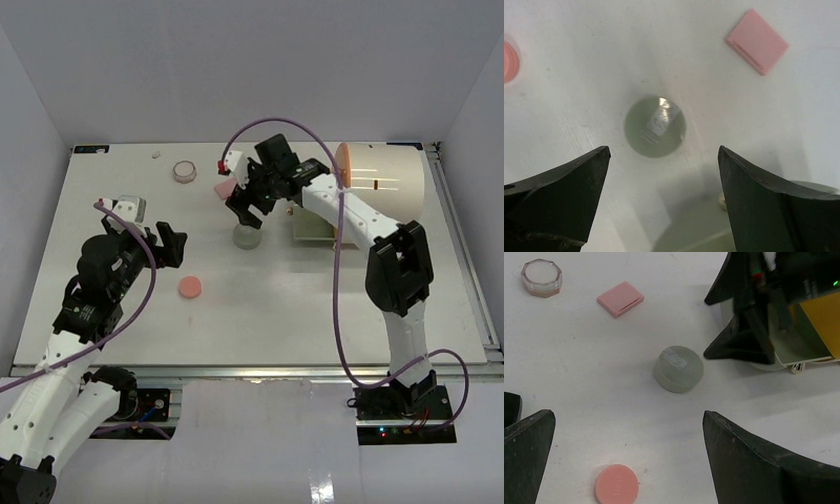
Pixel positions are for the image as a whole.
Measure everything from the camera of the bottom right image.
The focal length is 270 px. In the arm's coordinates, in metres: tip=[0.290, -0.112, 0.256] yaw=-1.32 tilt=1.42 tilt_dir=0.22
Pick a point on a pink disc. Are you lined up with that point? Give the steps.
Pink disc: pixel (617, 487)
Spot straight below the gripper: (596, 489)
Gap right in the picture ≈ 0.025 m
Gap up in the picture ≈ 0.003 m
Picture right, in the arm's axes = (cos(yaw), sin(yaw)) = (cos(-1.32), sin(-1.32)) = (0.248, -0.969)
Picture up, in the arm's axes = (-sin(yaw), cos(yaw)) = (0.969, 0.248)
Move = gap right × picture right + gap up × picture up = 0.025 × (0.248, -0.969) + 0.003 × (0.969, 0.248) = (0.009, -0.023) m
New position = tip + move = (0.290, -0.112) + (0.009, -0.023) = (0.299, -0.135) m
Distance to move = √(0.009² + (-0.023)²) = 0.025 m
Lined up (within 0.02 m)? 0.025 ≥ 0.02, so no
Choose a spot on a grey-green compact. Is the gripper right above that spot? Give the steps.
Grey-green compact: pixel (678, 368)
Spot straight below the gripper: (596, 489)
Gap right in the picture ≈ 0.112 m
Gap up in the picture ≈ 0.183 m
Picture right, in the arm's axes = (cos(yaw), sin(yaw)) = (cos(-1.32), sin(-1.32)) = (0.248, -0.969)
Picture up, in the arm's axes = (-sin(yaw), cos(yaw)) = (0.969, 0.248)
Move = gap right × picture right + gap up × picture up = 0.112 × (0.248, -0.969) + 0.183 × (0.969, 0.248) = (0.205, -0.063) m
New position = tip + move = (0.290, -0.112) + (0.205, -0.063) = (0.495, -0.175) m
Distance to move = √(0.205² + (-0.063)²) = 0.214 m
Lined up (within 0.02 m)? 0.214 ≥ 0.02, so no
